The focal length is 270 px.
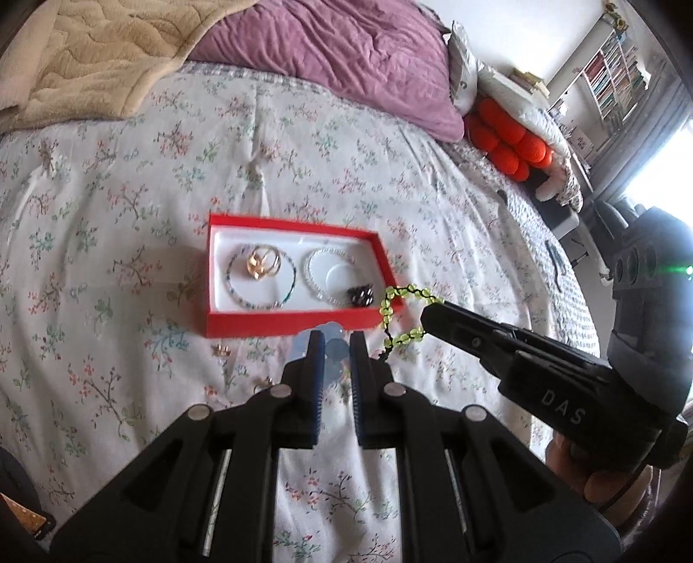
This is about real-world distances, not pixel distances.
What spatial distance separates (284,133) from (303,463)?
0.408 meters

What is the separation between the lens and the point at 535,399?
65 mm

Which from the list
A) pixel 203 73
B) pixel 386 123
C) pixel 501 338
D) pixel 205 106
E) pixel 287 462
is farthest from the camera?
pixel 386 123

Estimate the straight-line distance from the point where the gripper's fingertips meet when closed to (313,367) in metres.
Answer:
0.037

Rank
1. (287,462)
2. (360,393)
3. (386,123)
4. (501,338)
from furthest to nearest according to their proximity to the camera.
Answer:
(386,123) → (287,462) → (501,338) → (360,393)

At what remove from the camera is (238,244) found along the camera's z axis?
0.737ft

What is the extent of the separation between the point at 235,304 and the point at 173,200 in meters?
0.150

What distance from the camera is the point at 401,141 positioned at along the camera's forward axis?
1.620 ft

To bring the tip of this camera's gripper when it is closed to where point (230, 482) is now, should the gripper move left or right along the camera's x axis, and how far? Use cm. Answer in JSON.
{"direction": "left", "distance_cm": 2.4}

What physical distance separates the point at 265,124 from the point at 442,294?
0.360m

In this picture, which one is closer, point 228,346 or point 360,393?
point 360,393

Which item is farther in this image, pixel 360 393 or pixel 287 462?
pixel 287 462

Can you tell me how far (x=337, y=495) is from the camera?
0.582 ft

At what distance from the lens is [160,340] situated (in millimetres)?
182

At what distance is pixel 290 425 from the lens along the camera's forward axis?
71mm

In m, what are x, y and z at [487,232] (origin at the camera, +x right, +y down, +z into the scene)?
(0.345, -0.094, 0.534)

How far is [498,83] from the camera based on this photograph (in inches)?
24.99

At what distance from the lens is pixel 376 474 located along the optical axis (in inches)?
7.91

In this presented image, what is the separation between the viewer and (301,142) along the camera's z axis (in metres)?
0.363

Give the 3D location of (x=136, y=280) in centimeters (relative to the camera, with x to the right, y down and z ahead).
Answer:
(-17.9, 0.6, 19.3)

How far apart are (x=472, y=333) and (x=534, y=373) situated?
0.051 metres

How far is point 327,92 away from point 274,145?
270 mm

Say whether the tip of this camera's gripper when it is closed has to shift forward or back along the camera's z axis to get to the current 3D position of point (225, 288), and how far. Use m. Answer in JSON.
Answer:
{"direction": "forward", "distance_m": 0.073}

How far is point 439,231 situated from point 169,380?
44.8cm

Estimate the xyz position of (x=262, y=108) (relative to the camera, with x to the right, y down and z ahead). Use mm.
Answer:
(-111, -253, 341)

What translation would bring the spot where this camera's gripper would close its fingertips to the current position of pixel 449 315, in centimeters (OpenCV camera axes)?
(6.4, -1.1, 0.7)
